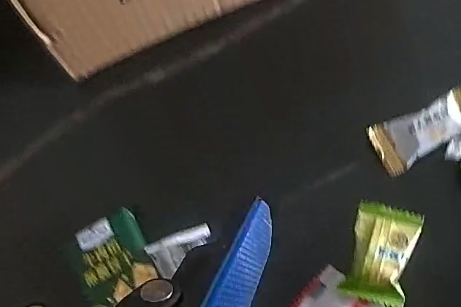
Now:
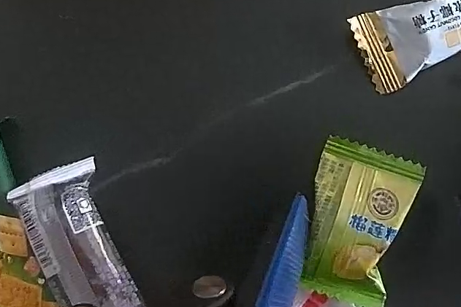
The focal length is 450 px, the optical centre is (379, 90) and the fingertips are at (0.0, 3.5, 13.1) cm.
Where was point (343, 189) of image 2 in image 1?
[372, 232]
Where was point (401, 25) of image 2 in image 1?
[399, 130]
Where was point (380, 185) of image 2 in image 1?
[395, 229]
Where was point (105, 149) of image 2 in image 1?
[212, 219]
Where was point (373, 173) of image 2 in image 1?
[390, 221]
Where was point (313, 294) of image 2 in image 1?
[358, 299]
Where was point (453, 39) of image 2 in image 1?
[433, 137]
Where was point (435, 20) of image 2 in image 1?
[420, 125]
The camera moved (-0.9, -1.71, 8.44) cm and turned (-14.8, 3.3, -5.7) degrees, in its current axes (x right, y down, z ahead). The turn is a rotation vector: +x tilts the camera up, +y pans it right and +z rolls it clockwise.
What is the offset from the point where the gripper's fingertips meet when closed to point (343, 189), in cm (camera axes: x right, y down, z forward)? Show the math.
In image 1: (372, 232)
Lens distortion: too large to triangulate
Depth by eye ≈ 12.7 cm
Right of the camera = (x - centre x) × depth / focal length = (343 - 379) × 12.7 / 450 = -1.0 cm
Down from the camera = (y - centre y) × depth / focal length = (189 - 90) × 12.7 / 450 = 2.8 cm
Offset = (right, down, depth) - fingertips = (-1.0, 2.8, 12.7) - (0.0, 3.5, 13.1) = (-1.0, -0.7, -0.4) cm
Between the fingers? yes
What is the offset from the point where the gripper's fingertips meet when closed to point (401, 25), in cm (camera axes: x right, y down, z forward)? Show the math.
In image 1: (399, 130)
Lens distortion: small
Without the rotation = (399, 130) rotated by (14.8, -3.3, 5.7) degrees = (375, 14)
Shift in x = 375 - 401 = -26 px
Pixels from centre = 375 - 379 = -4 px
Depth = (focal length × move right - pixels from centre × move ahead) / shift = (450 × (-0.9) - (-4) × 8.44) / (-26) = (-405 - (-33.76)) / (-26) = -371.24 / (-26) = 14.3 cm
Right of the camera = (x - centre x) × depth / focal length = (401 - 379) × 14.3 / 450 = 0.7 cm
Down from the camera = (y - centre y) × depth / focal length = (25 - 90) × 14.3 / 450 = -2.1 cm
Offset = (right, down, depth) - fingertips = (0.7, -2.1, 14.3) - (0.0, 3.5, 13.1) = (0.7, -5.6, 1.2) cm
Between the fingers? no
